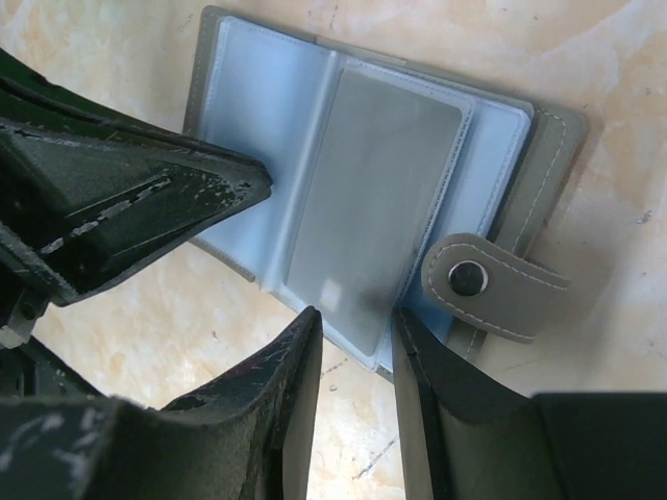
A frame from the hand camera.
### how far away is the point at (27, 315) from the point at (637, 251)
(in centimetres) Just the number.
19.2

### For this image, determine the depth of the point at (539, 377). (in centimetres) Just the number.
13.4

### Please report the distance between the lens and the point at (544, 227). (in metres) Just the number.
0.128

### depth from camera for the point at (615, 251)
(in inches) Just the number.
4.6

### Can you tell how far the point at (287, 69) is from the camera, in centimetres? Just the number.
17.5

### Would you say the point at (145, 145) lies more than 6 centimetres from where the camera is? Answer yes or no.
Yes

